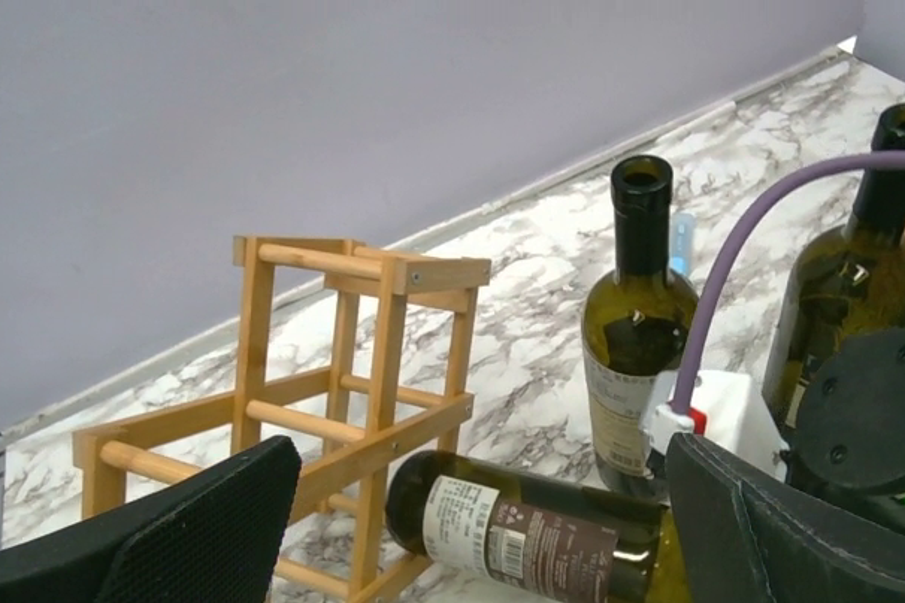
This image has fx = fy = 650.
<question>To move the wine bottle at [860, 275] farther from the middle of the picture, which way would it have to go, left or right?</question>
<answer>right</answer>
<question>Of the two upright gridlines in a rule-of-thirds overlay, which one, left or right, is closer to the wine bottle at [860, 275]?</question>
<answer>right</answer>
